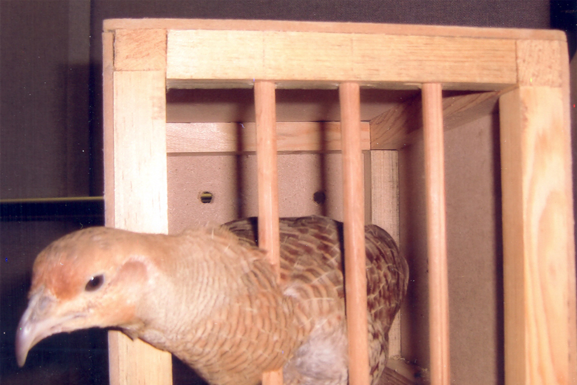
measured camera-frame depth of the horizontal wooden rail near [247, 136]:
33.1 centimeters
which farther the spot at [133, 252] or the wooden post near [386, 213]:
the wooden post near [386, 213]
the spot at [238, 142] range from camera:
33.2 centimeters
